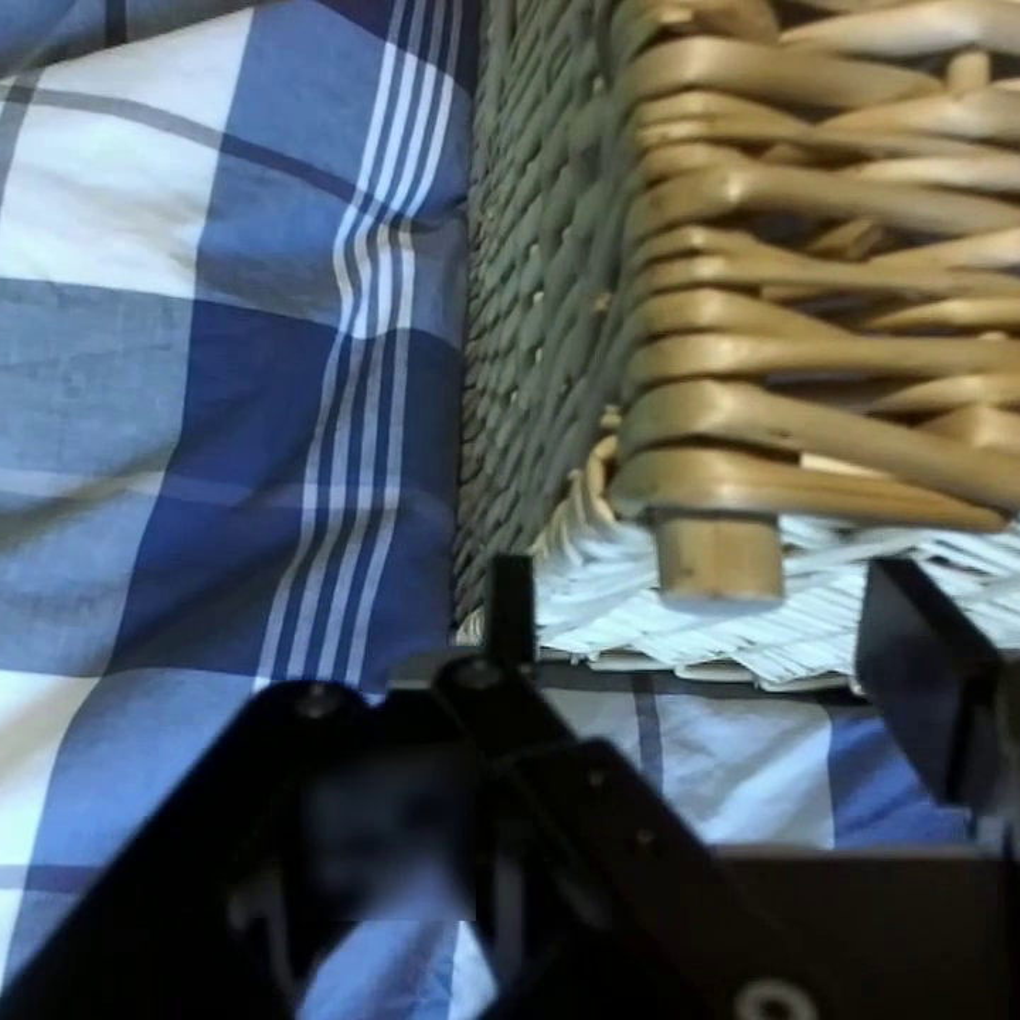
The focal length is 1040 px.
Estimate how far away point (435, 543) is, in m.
0.418
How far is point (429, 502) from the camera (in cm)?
42.1
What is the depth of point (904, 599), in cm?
15.3
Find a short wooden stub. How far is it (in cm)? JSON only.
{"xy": [720, 560], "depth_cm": 14.7}
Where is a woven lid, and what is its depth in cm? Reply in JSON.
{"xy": [1010, 271], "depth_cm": 15.8}
